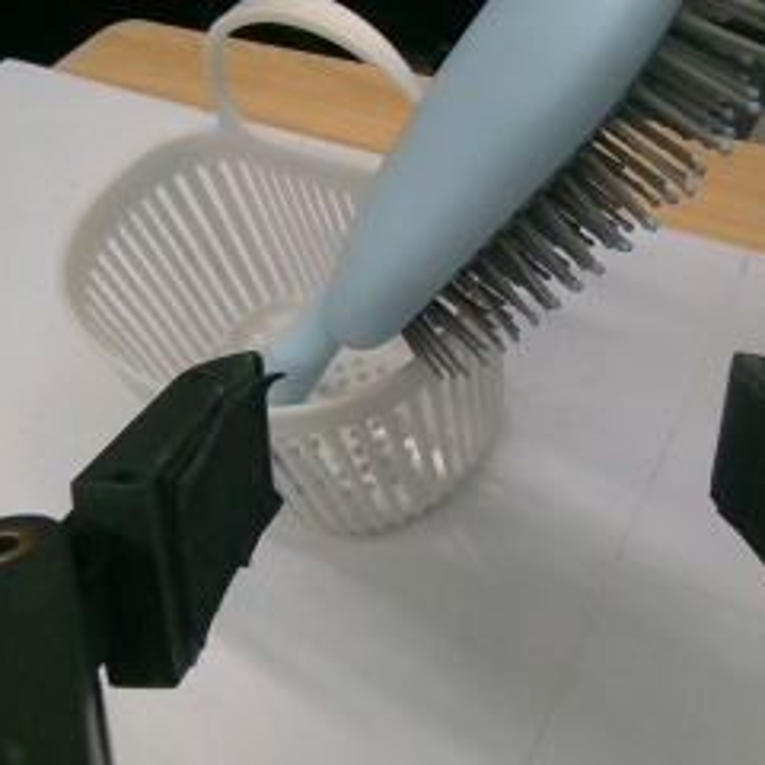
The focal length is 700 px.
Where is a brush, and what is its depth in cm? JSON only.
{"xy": [540, 157], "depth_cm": 10.6}
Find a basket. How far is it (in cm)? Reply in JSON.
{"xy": [202, 243], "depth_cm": 26.4}
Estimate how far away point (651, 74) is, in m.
0.107
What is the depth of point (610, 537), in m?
0.232
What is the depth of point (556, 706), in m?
0.205
